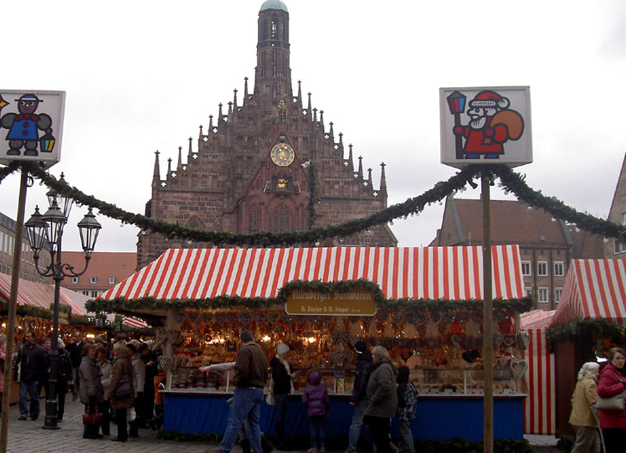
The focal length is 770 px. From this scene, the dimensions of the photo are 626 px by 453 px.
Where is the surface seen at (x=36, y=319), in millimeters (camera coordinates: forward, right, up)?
(18601, -6692, -2247)

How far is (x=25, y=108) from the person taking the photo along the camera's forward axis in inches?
320

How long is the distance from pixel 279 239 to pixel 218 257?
2.29 m

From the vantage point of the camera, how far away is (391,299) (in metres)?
11.6

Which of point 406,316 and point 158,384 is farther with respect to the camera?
point 158,384

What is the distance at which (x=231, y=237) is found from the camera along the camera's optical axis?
38.3 ft

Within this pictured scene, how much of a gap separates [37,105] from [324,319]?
6.20m

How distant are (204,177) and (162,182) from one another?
248cm

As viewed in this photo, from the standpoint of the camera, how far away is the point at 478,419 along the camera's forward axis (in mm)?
11357

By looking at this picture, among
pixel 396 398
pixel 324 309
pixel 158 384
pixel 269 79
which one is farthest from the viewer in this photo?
pixel 269 79

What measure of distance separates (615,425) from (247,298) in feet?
18.7

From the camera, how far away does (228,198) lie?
146ft

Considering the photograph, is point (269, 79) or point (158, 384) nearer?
point (158, 384)

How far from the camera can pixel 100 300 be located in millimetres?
12207

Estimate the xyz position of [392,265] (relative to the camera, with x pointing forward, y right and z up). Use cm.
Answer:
(1267, 130, -64)

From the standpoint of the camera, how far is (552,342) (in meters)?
12.2

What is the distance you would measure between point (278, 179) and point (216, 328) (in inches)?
1170

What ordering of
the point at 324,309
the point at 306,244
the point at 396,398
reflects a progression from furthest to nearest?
the point at 306,244 > the point at 324,309 > the point at 396,398

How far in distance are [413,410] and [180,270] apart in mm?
4706

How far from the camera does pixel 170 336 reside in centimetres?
1270

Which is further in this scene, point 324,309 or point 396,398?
point 324,309

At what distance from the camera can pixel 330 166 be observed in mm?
45605

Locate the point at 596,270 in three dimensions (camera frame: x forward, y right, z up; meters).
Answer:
(11.41, 4.17, -0.64)
